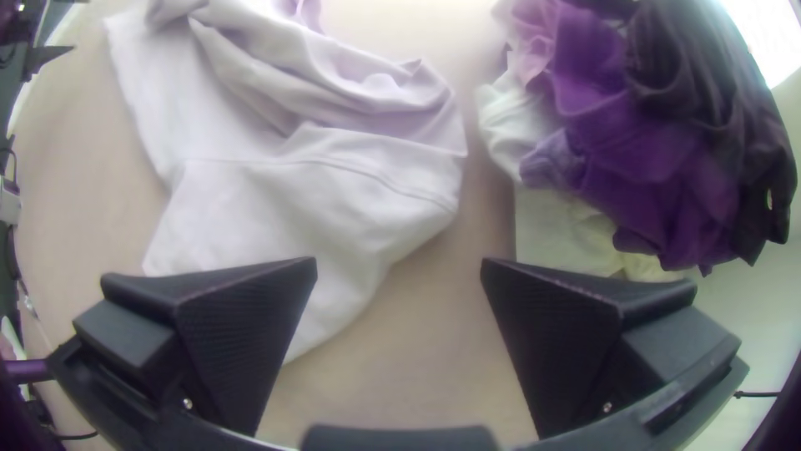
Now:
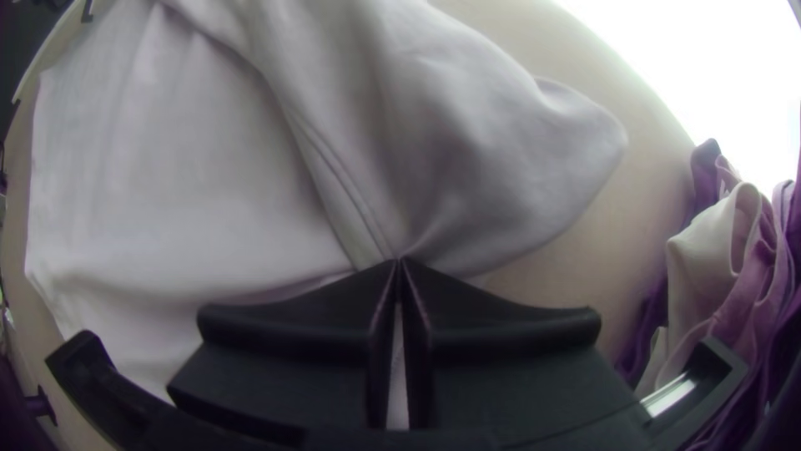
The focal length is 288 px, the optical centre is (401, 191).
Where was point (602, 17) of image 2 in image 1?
out of view
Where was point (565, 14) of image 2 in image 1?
out of view
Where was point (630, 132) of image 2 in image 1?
out of view
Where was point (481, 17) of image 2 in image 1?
out of view
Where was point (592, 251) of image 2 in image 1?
[444, 34]
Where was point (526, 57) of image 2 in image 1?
out of view
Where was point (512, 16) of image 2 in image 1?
out of view
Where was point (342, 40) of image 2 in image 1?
out of view
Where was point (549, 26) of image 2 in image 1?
out of view
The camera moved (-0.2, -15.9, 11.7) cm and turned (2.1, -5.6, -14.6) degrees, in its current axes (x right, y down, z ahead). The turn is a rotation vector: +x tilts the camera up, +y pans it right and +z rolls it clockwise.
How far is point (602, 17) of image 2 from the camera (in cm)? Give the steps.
Same point in image 1: out of view, so can't triangulate
Depth ≈ 19.3 cm
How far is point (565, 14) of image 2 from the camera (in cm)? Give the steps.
Same point in image 1: out of view, so can't triangulate
Depth ≈ 18.2 cm
